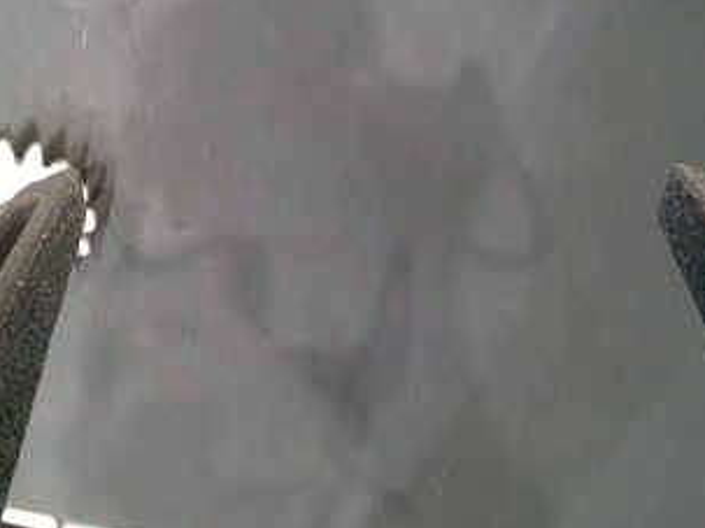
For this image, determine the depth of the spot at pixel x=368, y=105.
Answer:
The spot at pixel x=368, y=105 sits about 0.268m away.
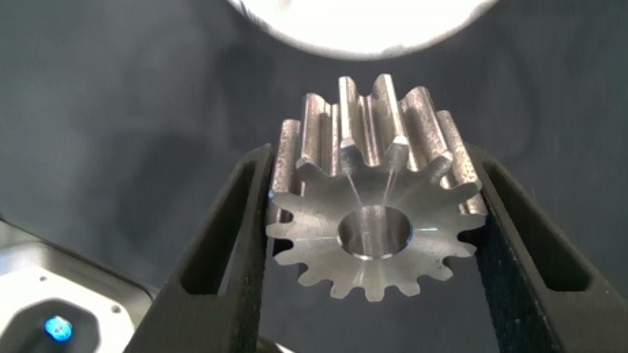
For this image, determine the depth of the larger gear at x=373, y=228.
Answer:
The larger gear at x=373, y=228 sits about 0.104m away.
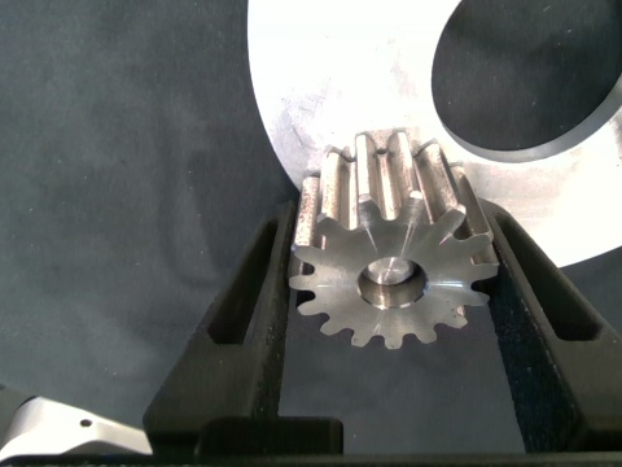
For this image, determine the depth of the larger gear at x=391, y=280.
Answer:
The larger gear at x=391, y=280 sits about 0.106m away.
